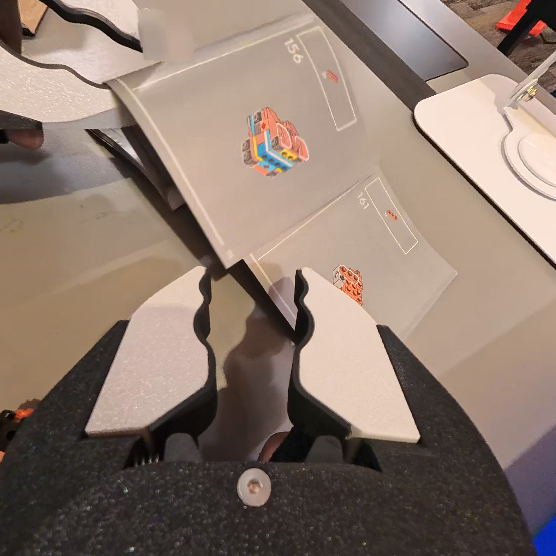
Tell me which of the spot at (302,101) and the spot at (106,365) is more distant from the lens.
the spot at (302,101)
Tell me which of the spot at (361,235) and the spot at (294,465) is more distant from the lens.
the spot at (361,235)
Tell me which of the spot at (28,368) and the spot at (306,64) is more distant from the lens.
the spot at (306,64)
How far away from the viewer does the spot at (51,1) sit? I need it in cm.
11.2 centimetres
I'd like to know the distance between the spot at (294,465) and the spot at (28,368). I need it in cm.
15.2 centimetres
Please compute the straight-line distance between the spot at (51,1) and the spot at (106,365). I need it in cm.
14.8 centimetres
